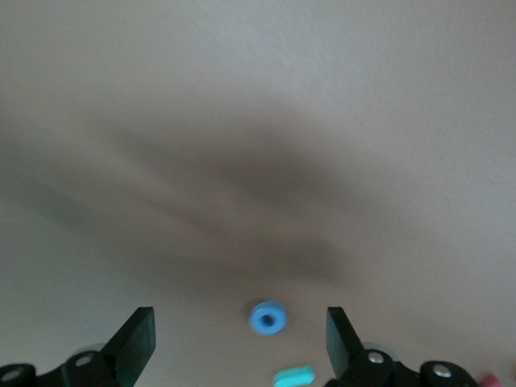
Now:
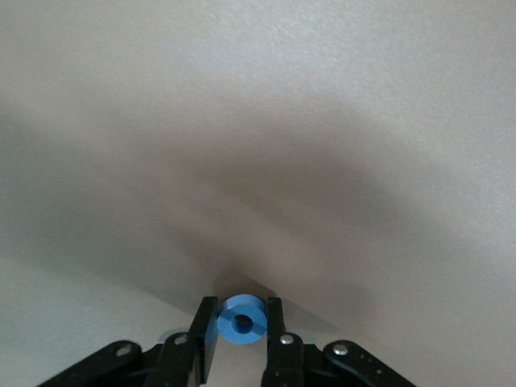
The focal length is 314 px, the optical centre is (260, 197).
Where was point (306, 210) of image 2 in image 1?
[316, 243]
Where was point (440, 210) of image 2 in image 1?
[402, 240]
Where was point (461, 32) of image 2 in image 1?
[408, 137]
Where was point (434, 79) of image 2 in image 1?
[394, 163]
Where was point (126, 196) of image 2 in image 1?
[195, 239]
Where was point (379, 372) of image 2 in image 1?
on the gripper
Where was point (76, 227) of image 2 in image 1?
[157, 261]
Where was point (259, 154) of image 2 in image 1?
[285, 210]
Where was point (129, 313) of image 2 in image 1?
[193, 318]
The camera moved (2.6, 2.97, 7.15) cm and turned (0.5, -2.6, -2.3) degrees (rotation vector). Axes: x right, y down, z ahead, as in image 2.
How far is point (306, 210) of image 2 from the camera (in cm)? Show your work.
Same point in image 1: (316, 243)
Lens distortion: small
With the camera's turn undone = (316, 243) rotated by (-0.5, 2.6, 2.3) degrees = (329, 249)
Shift in y = 249 - 210 = 39 px
Pixels from centre = 249 - 197 = 52 px
Depth = (focal length * move down - pixels from centre * move ahead) / shift = (314 * 2.97 - 52 * 7.15) / 39 = (932.58 - 371.8) / 39 = 560.78 / 39 = 14.4 cm
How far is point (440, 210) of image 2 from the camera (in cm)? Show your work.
Same point in image 1: (402, 240)
Lens distortion: small
With the camera's turn undone = (402, 240) rotated by (-0.5, 2.6, 2.3) degrees = (418, 250)
Shift in y = 250 - 210 = 40 px
Pixels from centre = 250 - 197 = 53 px
Depth = (focal length * move down - pixels from centre * move ahead) / shift = (314 * 2.97 - 53 * 7.15) / 40 = (932.58 - 378.95) / 40 = 553.63 / 40 = 13.8 cm
